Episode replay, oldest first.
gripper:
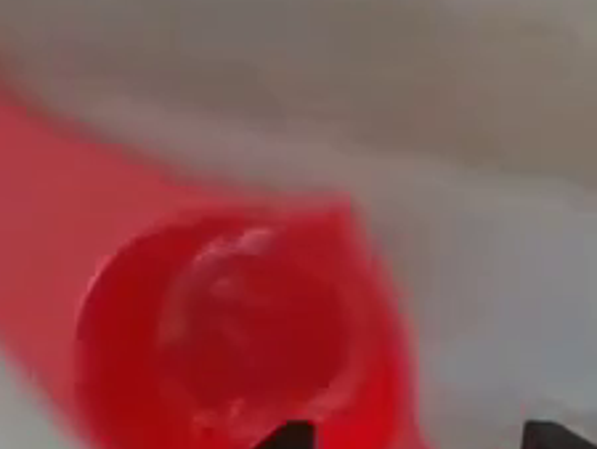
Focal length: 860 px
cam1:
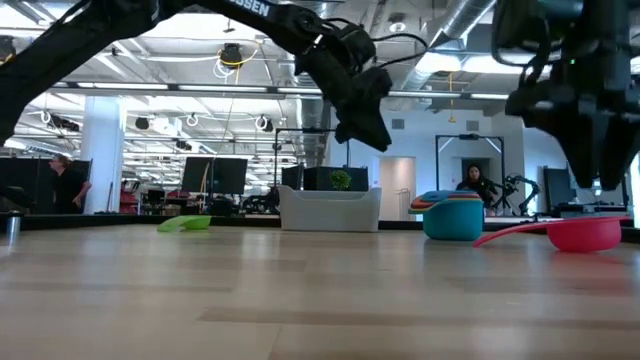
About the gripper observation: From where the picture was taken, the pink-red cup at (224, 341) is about 166 mm away.
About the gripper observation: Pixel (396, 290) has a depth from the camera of 172 mm.
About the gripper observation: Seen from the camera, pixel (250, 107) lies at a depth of 166 mm.
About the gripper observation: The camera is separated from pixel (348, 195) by 168 mm.
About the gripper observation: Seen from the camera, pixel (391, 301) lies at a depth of 168 mm.
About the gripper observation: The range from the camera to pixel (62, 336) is 164 mm.
